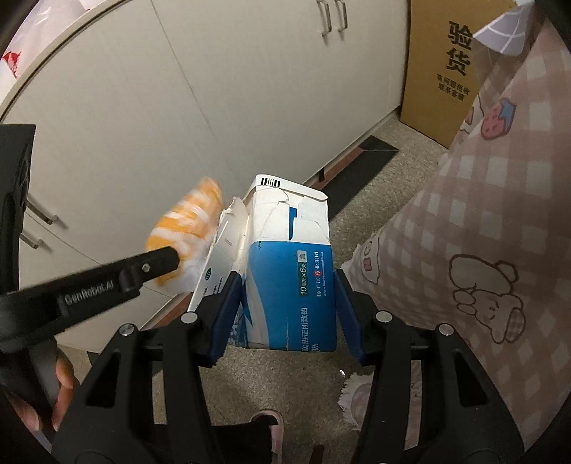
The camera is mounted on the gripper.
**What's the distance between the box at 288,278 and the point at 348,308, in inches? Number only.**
1.4

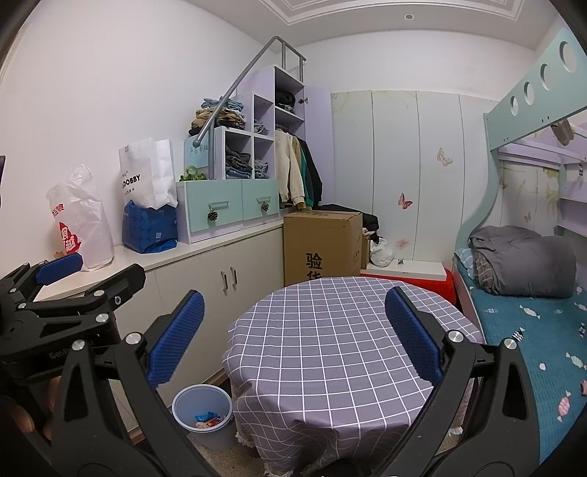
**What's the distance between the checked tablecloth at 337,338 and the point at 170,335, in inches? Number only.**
17.3

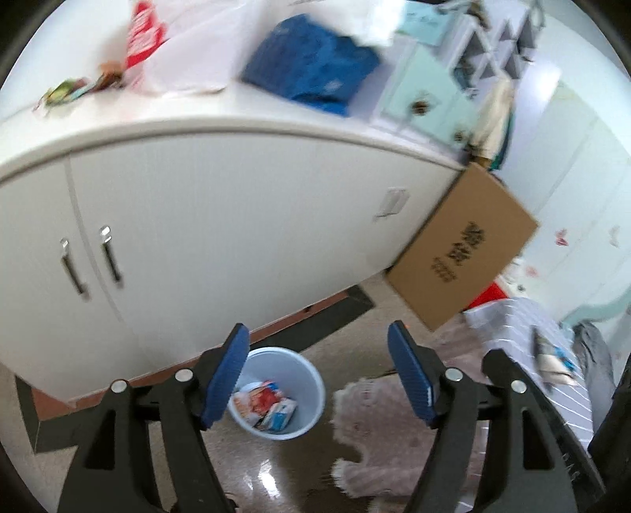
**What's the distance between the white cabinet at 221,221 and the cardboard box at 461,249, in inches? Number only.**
42.1

